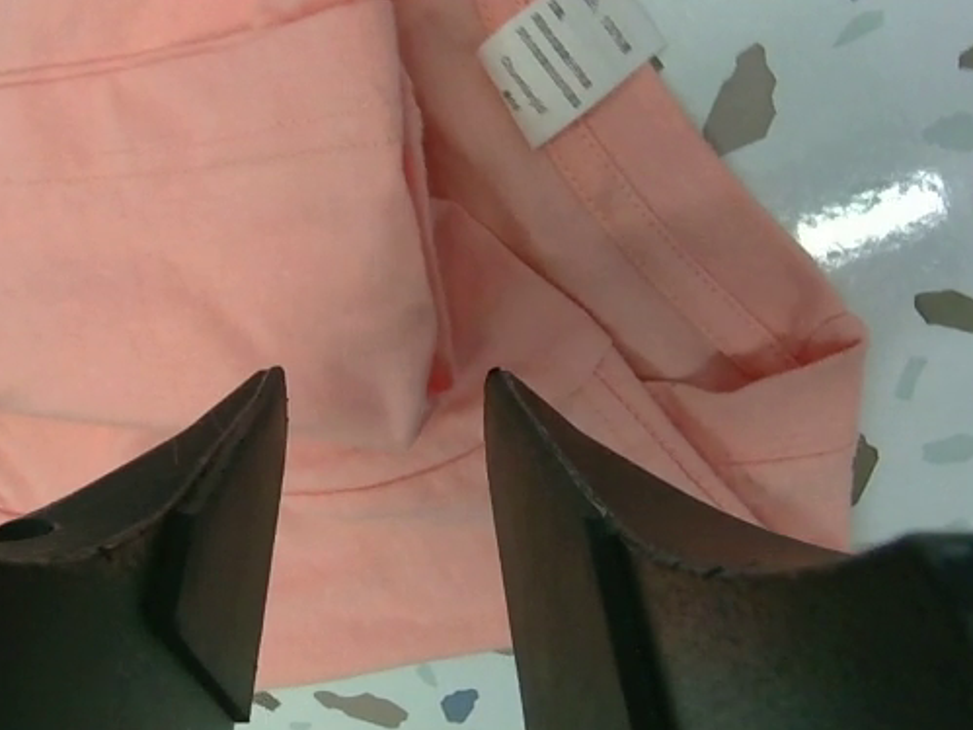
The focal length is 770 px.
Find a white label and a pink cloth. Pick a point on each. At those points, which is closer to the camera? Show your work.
White label: at (583, 36), depth ≈ 16.6 cm
Pink cloth: at (151, 168), depth ≈ 19.1 cm
Compare the depths: 16.6 < 19.1
Answer: white label
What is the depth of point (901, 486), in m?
0.171
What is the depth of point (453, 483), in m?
0.209
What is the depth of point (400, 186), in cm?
15.9
